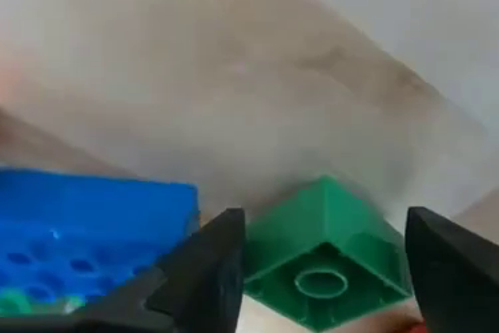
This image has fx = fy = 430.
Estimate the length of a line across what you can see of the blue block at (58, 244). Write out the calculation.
True size ≈ 3.5 cm
Edges: (54, 300), (65, 175)
Size in pixels = √((65 - 54)² + (300 - 175)²) = 125 px
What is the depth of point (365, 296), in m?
0.117
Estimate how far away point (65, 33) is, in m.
0.090
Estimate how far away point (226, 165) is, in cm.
11.2
